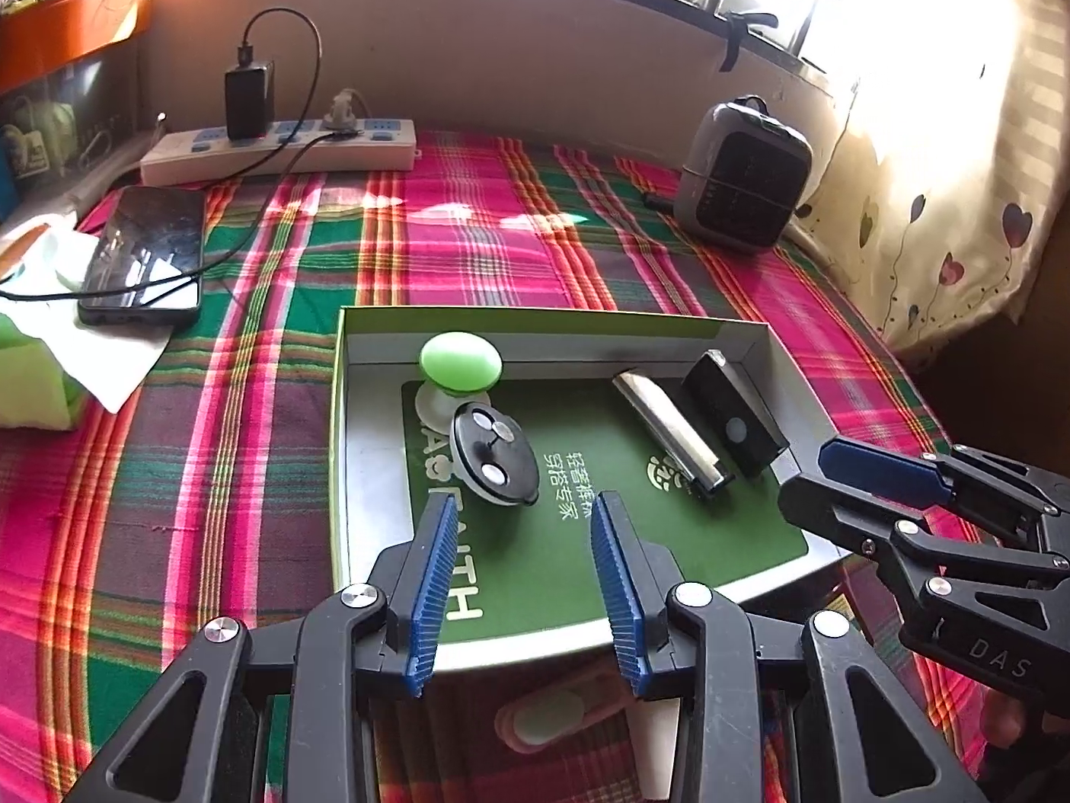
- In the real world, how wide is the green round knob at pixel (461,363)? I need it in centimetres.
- roughly 3.4 centimetres
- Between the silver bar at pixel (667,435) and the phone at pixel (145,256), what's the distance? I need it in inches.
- Roughly 12.2 inches.
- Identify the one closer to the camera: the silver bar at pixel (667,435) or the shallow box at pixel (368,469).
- The shallow box, I think.
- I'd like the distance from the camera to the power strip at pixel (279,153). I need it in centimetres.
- It's about 31.8 centimetres away.
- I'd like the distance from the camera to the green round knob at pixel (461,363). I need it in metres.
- 0.187 metres or so.
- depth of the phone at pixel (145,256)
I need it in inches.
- Close to 8.1 inches.
